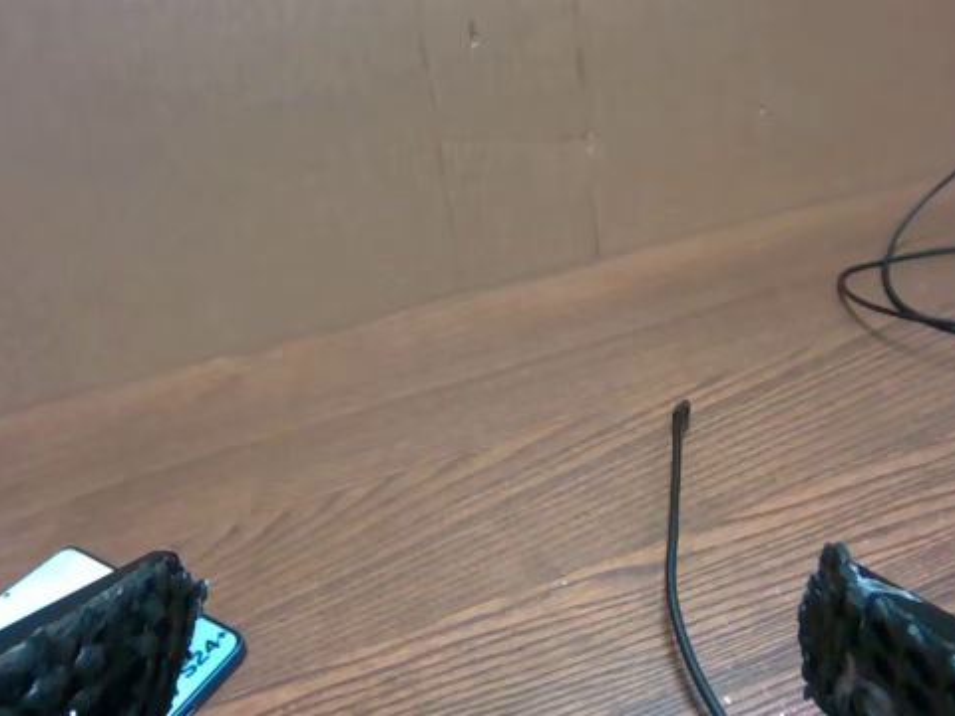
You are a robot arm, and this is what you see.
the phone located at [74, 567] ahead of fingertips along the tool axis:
19.7 cm
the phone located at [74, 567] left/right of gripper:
left
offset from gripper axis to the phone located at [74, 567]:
24.0 cm left, then 18.8 cm down
